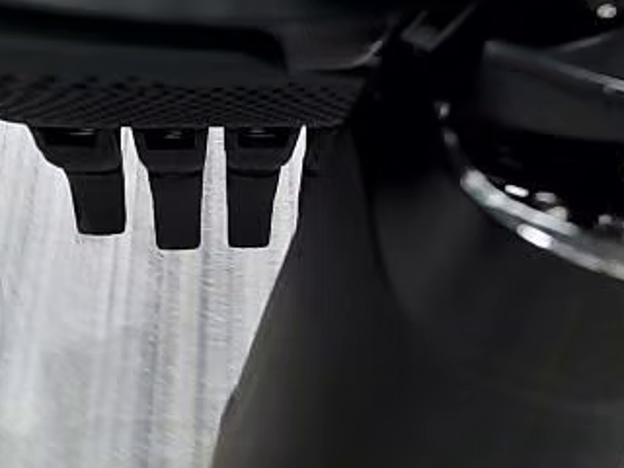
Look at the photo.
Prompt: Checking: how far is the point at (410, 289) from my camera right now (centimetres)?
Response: 7.4 centimetres

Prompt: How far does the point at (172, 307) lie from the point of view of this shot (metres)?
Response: 0.653 metres

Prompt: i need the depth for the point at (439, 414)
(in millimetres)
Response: 76 millimetres

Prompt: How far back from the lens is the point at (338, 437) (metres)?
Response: 0.086 metres

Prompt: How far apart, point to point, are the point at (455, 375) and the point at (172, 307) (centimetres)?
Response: 60.9 centimetres

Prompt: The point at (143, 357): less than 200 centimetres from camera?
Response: yes

